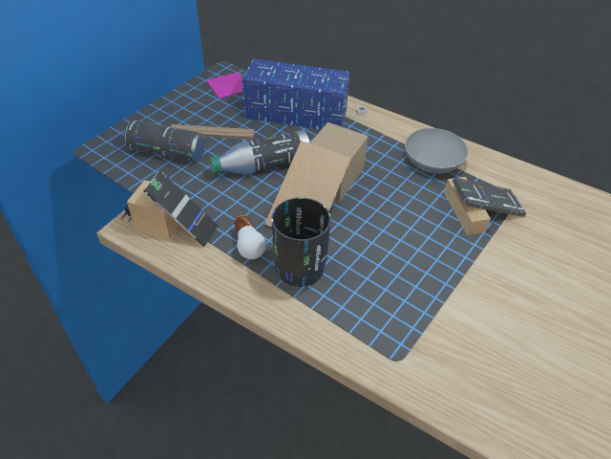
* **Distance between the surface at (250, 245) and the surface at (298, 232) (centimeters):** 7.6
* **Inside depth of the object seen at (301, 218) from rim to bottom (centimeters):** 10.0
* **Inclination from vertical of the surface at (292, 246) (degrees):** 0
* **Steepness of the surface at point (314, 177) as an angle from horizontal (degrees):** 36
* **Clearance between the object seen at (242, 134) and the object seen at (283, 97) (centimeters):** 3.6
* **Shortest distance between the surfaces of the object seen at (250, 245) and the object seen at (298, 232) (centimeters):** 1.7
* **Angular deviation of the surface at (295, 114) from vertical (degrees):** 0
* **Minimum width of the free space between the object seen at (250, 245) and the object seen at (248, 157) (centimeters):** 11.1
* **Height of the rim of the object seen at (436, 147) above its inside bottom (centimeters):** 3.3
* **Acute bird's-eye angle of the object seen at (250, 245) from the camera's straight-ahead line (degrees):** 22
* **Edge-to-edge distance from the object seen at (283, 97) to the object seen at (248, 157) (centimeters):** 6.2
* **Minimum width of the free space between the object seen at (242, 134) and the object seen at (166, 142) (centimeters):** 2.6
